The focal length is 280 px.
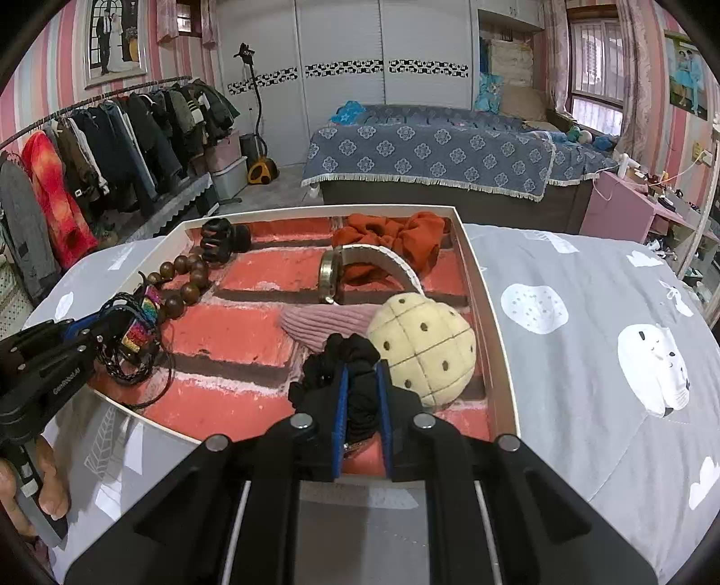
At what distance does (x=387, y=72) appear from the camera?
7.620 feet

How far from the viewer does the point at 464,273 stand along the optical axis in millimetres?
214

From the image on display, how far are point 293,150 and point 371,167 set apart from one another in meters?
2.250

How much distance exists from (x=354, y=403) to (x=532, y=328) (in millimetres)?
145

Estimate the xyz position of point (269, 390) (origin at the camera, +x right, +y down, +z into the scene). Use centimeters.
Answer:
(-5.7, 6.0, 16.0)

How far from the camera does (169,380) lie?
16.4cm

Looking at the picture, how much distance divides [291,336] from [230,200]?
8.989 ft

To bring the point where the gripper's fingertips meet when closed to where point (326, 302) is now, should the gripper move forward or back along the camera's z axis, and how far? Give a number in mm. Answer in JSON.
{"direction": "forward", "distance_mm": 50}

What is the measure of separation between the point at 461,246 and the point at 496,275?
4.0cm

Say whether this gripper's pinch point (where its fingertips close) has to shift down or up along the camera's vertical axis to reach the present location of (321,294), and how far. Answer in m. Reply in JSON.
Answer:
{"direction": "up", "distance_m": 0.037}

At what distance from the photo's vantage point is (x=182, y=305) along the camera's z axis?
0.214 metres

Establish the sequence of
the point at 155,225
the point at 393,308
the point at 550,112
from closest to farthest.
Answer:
the point at 393,308
the point at 155,225
the point at 550,112

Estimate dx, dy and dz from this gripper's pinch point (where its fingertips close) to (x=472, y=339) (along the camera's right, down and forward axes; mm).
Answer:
(58, -13, 8)

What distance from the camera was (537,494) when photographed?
42 mm

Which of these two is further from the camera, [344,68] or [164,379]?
[344,68]

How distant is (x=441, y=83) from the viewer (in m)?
2.347

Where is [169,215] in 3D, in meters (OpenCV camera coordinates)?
(-1.384, -0.579, 1.600)

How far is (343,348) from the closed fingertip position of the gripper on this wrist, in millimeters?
14

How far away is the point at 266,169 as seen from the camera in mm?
2646

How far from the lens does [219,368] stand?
17.3cm

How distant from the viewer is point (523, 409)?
132 mm

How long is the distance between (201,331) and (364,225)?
167 millimetres

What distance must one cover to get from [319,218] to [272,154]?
10.980 feet

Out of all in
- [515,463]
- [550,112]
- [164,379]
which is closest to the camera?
[515,463]

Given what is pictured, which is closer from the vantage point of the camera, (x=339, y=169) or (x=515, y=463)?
(x=515, y=463)

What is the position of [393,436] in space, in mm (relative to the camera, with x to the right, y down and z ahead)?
(9, 40, 71)
